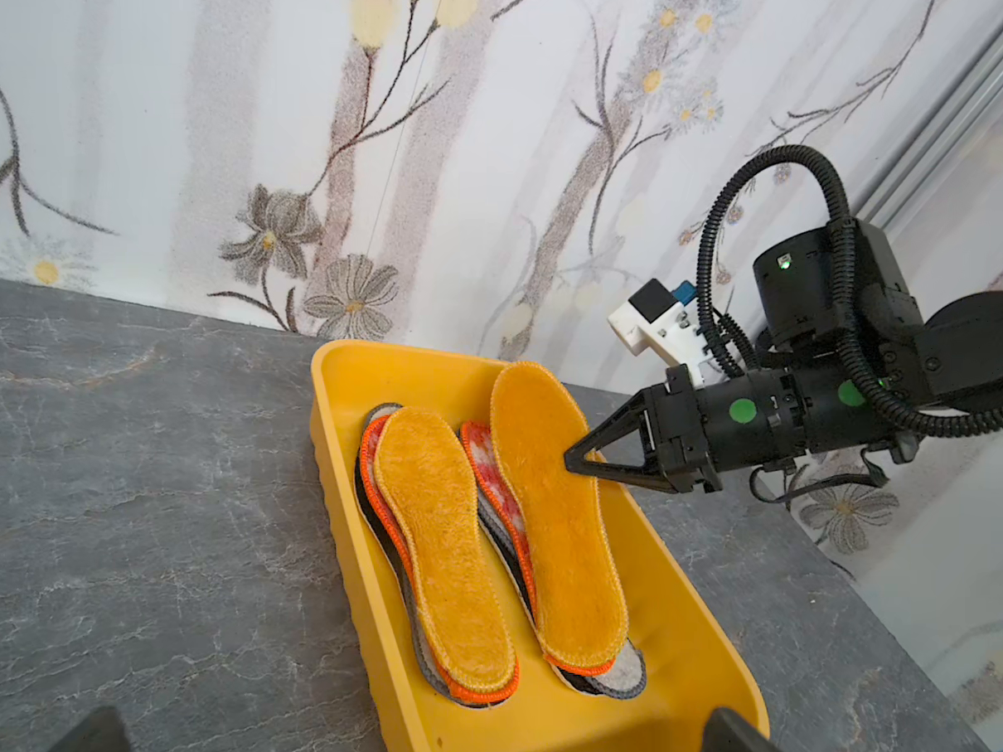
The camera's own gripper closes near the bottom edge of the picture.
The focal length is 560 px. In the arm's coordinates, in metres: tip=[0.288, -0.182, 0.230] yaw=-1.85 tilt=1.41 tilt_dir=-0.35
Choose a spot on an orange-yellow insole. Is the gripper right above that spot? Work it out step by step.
Orange-yellow insole: at (442, 538)
Spot straight below the gripper: below the image
Offset right in the image ≈ 0.085 m
Offset up in the image ≈ 0.212 m
Image right, in the arm's axes = (cos(yaw), sin(yaw)) = (cos(-1.85), sin(-1.85)) = (-0.276, -0.961)
Image up, in the arm's axes = (-sin(yaw), cos(yaw)) = (0.961, -0.276)
Move = offset right * image right + offset up * image up = 0.085 * (-0.276, -0.961) + 0.212 * (0.961, -0.276) = (0.180, -0.140) m
New position = tip + move = (0.288, -0.182) + (0.180, -0.140) = (0.468, -0.322) m
Length of the move = sqrt(0.180^2 + (-0.140)^2) = 0.228 m
Lined up (within 0.02 m)? 0.228 >= 0.02, so no
